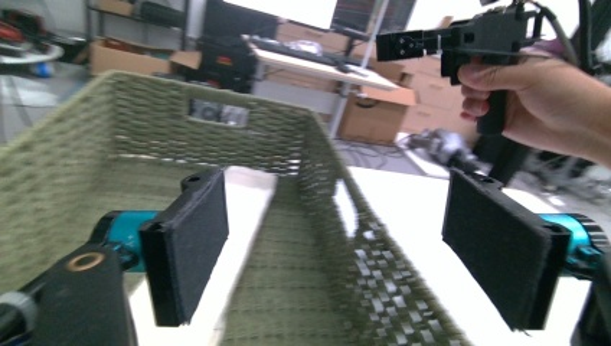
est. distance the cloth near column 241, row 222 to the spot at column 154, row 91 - 19.8 centimetres
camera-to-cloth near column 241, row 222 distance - 36.5 centimetres
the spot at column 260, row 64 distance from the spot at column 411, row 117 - 181.4 centimetres
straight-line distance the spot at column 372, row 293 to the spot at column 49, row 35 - 337.2 centimetres
